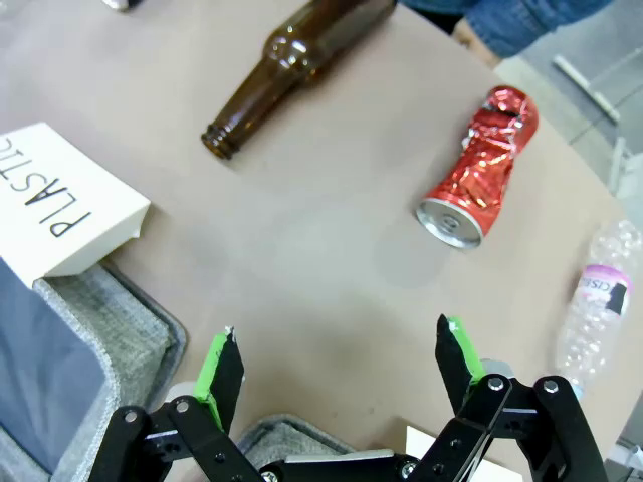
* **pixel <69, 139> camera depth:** 23.9 centimeters
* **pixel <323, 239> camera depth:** 25.5 centimeters
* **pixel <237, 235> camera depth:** 24.9 centimeters
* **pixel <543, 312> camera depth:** 27.1 centimeters
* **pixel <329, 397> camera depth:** 24.5 centimeters
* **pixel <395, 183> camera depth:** 26.6 centimeters
